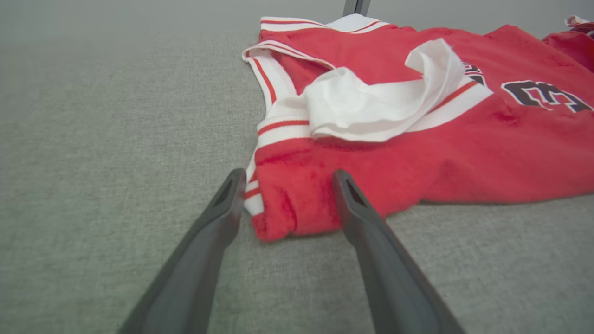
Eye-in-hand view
camera range to the surface at (271,129)	11.8cm
the surface at (207,73) z distance from camera	18.6cm
distance camera to the surface at (229,213)	7.9cm
